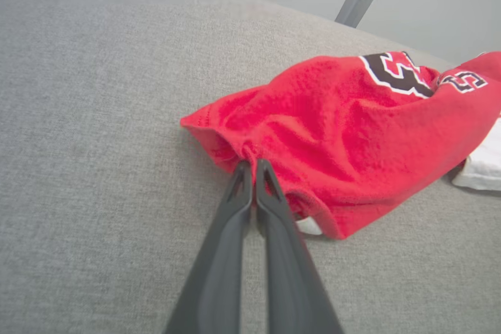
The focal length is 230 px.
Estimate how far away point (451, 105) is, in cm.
16.7
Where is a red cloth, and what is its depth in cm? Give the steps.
Position in the image: (364, 123)
Edge pixels: (333, 57), (407, 198)
Apparent size = √((407 − 333)² + (198 − 57)²) = 159 px
Physical size ≈ 11.4 cm
Distance = focal length × physical size ÷ apparent size = 230 × 11.4 ÷ 159 = 16.5 cm
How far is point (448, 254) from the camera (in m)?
0.18
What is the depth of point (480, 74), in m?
0.21
